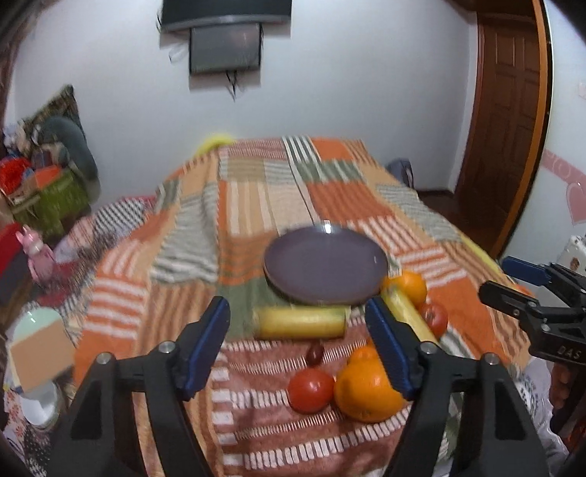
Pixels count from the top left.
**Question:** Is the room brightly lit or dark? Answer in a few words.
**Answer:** Brightly lit

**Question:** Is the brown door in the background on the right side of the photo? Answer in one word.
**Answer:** Yes

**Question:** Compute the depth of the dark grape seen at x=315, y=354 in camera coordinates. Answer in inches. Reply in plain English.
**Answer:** By my estimate, the dark grape seen at x=315, y=354 is 9.4 inches from the camera.

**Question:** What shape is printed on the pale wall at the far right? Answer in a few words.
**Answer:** A pink heart

